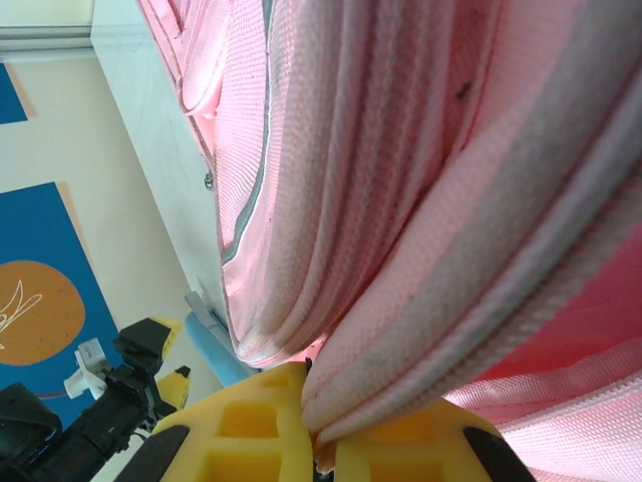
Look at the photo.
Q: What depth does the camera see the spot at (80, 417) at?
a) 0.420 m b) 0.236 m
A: a) 0.420 m
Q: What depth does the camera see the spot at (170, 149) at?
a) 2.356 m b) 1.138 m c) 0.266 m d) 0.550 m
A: d) 0.550 m
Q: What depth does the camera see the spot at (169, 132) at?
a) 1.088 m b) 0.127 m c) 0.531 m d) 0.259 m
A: c) 0.531 m
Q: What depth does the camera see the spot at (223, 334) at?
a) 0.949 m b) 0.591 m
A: b) 0.591 m
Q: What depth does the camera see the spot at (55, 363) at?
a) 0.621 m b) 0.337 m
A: a) 0.621 m
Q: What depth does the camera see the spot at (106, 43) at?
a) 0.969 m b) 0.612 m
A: b) 0.612 m
